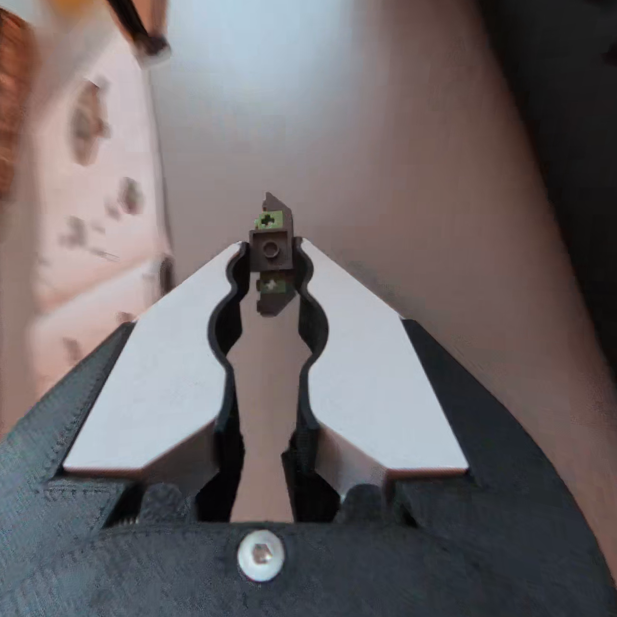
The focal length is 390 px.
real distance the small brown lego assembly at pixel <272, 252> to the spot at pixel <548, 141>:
9.3 cm
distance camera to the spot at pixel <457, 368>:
8.6 cm
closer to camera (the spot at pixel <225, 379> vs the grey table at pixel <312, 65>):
The spot at pixel <225, 379>
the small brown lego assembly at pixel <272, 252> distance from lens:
14.6 cm
